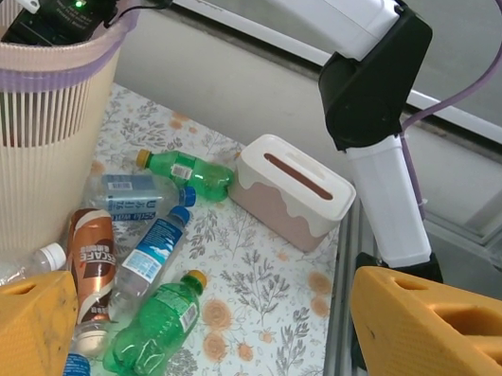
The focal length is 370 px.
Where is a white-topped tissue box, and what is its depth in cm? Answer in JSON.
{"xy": [287, 188], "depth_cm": 57.7}
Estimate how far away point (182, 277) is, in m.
0.48
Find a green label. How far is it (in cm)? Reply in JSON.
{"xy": [182, 171], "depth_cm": 59.4}
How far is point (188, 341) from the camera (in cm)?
44.1
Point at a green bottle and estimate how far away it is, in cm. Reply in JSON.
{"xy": [141, 349], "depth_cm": 35.8}
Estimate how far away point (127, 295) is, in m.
0.43
